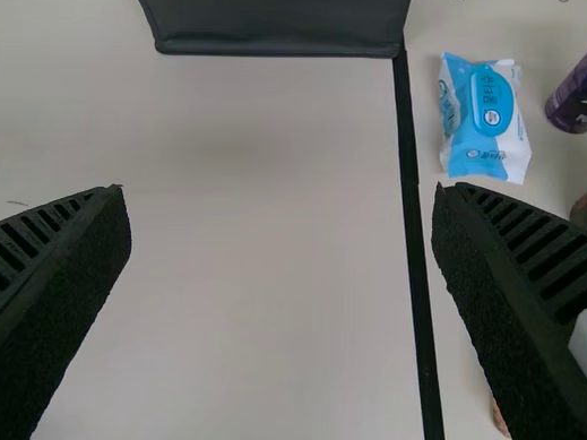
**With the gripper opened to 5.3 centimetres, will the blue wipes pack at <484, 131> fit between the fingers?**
No.

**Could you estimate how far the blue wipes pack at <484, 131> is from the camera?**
44.0 centimetres from the camera.

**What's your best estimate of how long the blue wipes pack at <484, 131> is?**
close to 11.9 centimetres

